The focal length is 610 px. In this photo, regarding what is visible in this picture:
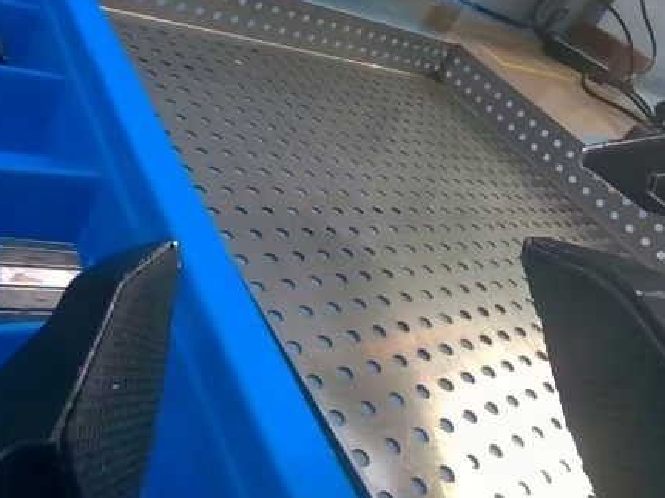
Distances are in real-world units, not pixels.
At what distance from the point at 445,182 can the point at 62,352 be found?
366 mm

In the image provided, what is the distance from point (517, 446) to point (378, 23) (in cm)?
38.4

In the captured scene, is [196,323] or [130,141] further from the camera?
[130,141]

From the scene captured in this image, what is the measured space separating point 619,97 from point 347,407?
96.7cm

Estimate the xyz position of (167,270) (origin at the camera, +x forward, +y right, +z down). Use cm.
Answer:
(10.3, -2.8, 0.4)

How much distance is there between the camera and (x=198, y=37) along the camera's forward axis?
1.346 ft

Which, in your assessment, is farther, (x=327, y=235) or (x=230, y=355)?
(x=327, y=235)

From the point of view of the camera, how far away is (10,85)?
0.194 meters

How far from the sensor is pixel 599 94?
37.51 inches

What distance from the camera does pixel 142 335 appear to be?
86 millimetres

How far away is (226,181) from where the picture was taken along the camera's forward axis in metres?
0.287

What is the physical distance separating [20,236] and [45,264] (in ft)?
0.123

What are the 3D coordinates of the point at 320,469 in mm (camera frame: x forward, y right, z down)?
(111, -2, 40)

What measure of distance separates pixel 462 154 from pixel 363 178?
13.8 cm

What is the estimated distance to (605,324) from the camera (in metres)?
0.084

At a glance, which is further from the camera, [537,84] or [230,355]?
[537,84]

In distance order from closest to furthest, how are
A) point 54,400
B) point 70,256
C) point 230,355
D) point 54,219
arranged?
point 54,400, point 230,355, point 70,256, point 54,219

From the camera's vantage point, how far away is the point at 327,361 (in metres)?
0.227

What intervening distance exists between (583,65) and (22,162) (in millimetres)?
1014

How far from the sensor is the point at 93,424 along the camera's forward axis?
0.214 feet

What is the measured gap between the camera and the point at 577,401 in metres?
0.094

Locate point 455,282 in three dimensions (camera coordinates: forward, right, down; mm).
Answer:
(314, 63, 17)

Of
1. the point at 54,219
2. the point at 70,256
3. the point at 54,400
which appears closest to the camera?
the point at 54,400
